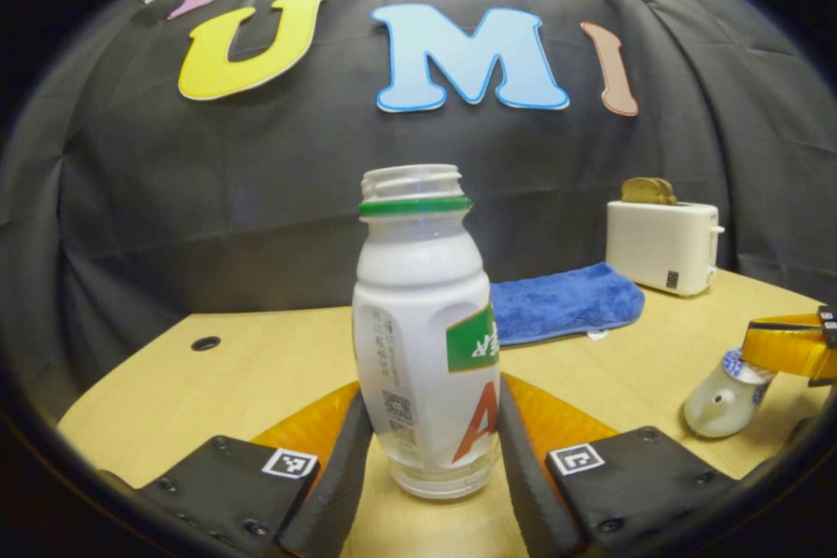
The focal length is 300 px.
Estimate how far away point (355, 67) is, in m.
0.42
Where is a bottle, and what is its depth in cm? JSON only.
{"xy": [427, 344], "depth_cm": 8.9}
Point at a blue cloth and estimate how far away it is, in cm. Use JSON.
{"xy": [580, 300], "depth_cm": 38.6}
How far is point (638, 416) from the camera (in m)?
0.18
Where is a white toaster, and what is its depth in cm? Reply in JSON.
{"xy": [663, 235], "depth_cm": 43.4}
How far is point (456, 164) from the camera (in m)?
0.48
